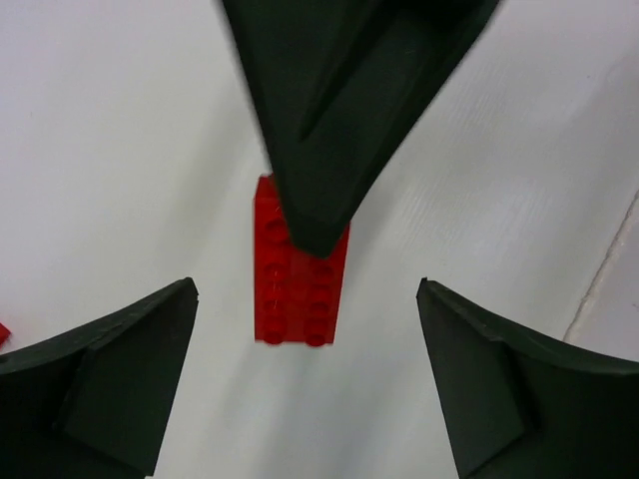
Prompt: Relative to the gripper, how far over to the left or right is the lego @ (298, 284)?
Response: Left: 0.2cm

